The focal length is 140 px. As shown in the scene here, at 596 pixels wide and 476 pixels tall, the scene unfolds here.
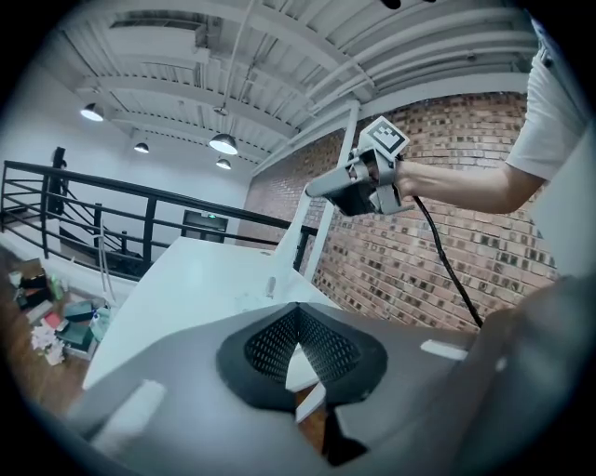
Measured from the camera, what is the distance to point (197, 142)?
3989mm

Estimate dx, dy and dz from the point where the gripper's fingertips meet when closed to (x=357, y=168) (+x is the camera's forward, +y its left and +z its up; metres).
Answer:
(0.087, -0.084, 0.155)

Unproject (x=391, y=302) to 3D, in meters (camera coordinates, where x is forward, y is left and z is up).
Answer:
(0.822, -0.656, -0.478)

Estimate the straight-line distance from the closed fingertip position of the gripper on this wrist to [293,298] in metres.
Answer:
0.378

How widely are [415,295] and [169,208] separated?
6.645 metres

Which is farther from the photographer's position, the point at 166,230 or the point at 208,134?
the point at 166,230

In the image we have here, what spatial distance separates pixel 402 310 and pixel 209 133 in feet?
17.840

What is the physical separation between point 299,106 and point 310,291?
2.851 meters

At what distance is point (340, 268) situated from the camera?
1260mm

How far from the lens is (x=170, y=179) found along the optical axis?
392.7cm

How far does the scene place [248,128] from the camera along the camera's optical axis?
305.1cm

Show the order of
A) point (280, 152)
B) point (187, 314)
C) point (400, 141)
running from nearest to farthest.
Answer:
1. point (400, 141)
2. point (187, 314)
3. point (280, 152)

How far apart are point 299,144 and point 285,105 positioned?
78.4cm

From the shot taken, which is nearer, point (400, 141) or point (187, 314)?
point (400, 141)

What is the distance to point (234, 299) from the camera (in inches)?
13.93

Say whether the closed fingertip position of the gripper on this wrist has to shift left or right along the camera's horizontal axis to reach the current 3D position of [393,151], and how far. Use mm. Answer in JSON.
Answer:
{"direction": "right", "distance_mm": 137}

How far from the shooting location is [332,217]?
1461mm

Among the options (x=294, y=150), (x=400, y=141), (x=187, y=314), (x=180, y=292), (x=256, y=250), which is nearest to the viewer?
(x=400, y=141)

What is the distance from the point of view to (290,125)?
102.48 inches

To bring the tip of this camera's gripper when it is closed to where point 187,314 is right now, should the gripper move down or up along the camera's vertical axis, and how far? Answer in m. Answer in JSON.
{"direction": "down", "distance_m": 0.122}

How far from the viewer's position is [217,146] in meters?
1.993

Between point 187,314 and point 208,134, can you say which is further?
point 208,134

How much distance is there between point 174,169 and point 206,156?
1.279 m

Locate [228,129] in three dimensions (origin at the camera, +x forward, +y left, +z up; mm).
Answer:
(3181, 1932, 2949)

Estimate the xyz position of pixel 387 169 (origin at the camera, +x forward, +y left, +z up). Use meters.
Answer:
(0.175, -0.132, 0.095)

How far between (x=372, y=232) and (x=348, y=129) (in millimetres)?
1089

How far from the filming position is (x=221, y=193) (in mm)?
5054
